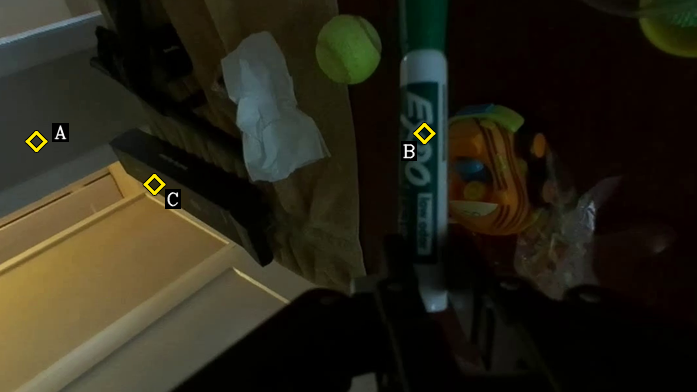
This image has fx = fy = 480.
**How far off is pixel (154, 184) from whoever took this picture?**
That's 3.0 feet.

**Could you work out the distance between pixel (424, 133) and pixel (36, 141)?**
6.6 feet or so.

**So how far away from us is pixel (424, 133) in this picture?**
Close to 0.5 feet.

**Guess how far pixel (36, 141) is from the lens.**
That's 5.8 feet.

